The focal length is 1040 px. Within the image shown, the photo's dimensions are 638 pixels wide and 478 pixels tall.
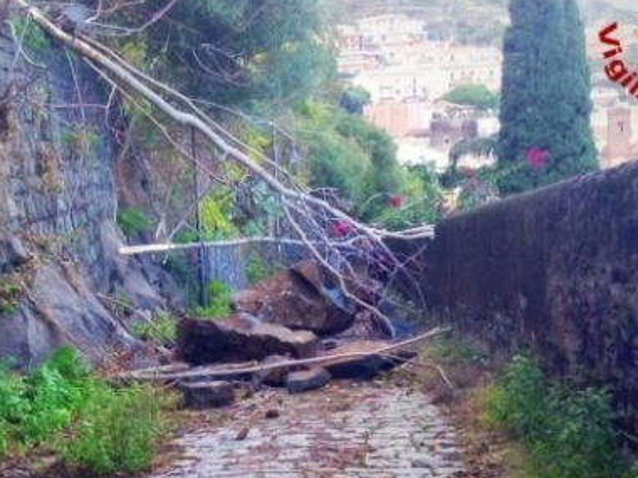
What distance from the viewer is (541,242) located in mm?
7735

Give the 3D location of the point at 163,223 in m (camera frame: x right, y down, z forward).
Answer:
(-2.24, -0.22, 14.82)

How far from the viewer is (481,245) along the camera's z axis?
10426 mm

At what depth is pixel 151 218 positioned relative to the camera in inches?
587

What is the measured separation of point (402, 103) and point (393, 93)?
8974 mm

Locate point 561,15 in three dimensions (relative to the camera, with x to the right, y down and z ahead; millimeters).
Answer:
(4061, -3770, 18099)

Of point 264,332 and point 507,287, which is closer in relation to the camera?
point 507,287

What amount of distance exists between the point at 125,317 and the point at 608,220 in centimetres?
701

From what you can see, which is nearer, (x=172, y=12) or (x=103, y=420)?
(x=103, y=420)

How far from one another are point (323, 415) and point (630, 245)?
3658mm

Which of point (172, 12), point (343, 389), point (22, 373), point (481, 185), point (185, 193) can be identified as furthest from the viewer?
point (481, 185)

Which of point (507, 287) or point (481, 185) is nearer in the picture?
point (507, 287)

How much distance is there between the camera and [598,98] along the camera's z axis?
2102 cm

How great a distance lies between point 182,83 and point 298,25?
1.85m

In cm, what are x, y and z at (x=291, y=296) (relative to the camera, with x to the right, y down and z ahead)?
(-37, 77, 1393)

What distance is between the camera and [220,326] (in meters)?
10.5

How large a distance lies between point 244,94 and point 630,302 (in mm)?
9344

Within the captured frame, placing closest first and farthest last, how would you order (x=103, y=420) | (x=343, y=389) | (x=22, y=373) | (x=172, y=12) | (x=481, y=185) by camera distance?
(x=103, y=420)
(x=22, y=373)
(x=343, y=389)
(x=172, y=12)
(x=481, y=185)

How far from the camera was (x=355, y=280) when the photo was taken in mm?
12231

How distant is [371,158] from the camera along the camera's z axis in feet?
90.3

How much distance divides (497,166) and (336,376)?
8608 millimetres

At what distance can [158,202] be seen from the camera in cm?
1537

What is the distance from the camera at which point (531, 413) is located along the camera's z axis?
6521 millimetres
